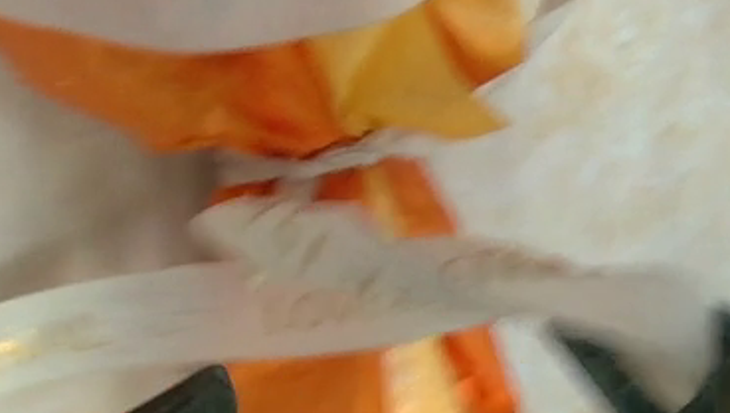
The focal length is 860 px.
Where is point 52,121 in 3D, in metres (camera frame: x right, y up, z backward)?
(-0.078, 0.021, -0.232)

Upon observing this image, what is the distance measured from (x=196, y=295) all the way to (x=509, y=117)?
152 millimetres

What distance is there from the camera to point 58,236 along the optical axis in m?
0.24

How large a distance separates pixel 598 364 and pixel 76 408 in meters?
0.16

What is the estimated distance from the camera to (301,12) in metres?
0.16

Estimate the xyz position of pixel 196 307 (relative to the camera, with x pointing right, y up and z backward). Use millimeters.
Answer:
(-44, -27, -237)

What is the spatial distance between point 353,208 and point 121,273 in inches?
2.71

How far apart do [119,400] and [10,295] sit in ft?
0.15

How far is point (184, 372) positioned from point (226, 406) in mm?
121

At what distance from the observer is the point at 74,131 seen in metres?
0.24

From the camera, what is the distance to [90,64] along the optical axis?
7.57 inches

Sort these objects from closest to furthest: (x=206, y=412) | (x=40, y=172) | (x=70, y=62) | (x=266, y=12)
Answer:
(x=206, y=412), (x=266, y=12), (x=70, y=62), (x=40, y=172)

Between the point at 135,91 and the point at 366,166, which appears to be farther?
the point at 366,166

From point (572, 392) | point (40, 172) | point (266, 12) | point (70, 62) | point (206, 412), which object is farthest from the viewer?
point (572, 392)

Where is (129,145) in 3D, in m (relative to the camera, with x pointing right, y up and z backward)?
(-0.063, 0.016, -0.245)

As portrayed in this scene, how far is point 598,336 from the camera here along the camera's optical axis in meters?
0.15

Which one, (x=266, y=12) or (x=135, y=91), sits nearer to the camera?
(x=266, y=12)

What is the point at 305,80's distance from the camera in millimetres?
195

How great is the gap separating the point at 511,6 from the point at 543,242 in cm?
18.1

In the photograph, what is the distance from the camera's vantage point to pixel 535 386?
14.78 inches

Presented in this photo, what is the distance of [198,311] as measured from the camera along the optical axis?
9.31 inches

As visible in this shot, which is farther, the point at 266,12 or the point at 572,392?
the point at 572,392

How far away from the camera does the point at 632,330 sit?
0.15 meters
